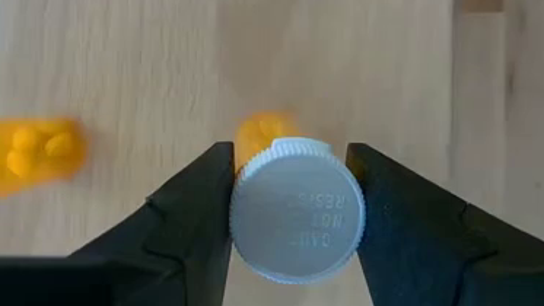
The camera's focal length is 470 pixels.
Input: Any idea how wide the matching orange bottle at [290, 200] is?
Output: About 2.4 cm.
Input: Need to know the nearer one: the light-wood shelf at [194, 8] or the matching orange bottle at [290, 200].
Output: Closer: the matching orange bottle
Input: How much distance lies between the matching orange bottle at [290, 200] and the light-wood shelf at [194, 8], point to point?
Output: I'd say 9.5 cm.
